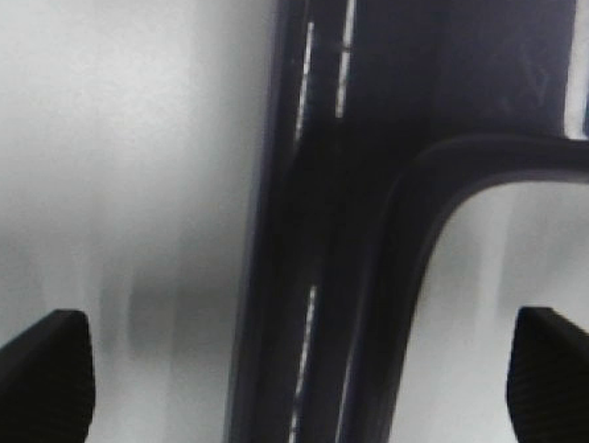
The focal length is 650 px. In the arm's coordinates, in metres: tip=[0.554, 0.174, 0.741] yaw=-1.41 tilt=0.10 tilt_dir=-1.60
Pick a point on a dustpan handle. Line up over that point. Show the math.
Dustpan handle: at (318, 292)
Going straight down, the gripper lands at: (285, 266)
Offset right in the picture: about 0.008 m
Offset up in the picture: about -0.007 m
Picture right, in the arm's axes = (cos(yaw), sin(yaw)) = (cos(-1.41), sin(-1.41)) = (0.160, -0.987)
Picture up, in the arm's axes = (-sin(yaw), cos(yaw)) = (0.987, 0.160)
Move = offset right * picture right + offset up * picture up = 0.008 * (0.160, -0.987) + (-0.007) * (0.987, 0.160) = (-0.006, -0.009) m
New position = tip + move = (0.554, 0.174) + (-0.006, -0.009) = (0.548, 0.165) m
Distance to move = sqrt((-0.006)^2 + (-0.009)^2) = 0.011 m
Lined up before the move (within 0.02 m)? 0.011 < 0.02, so yes
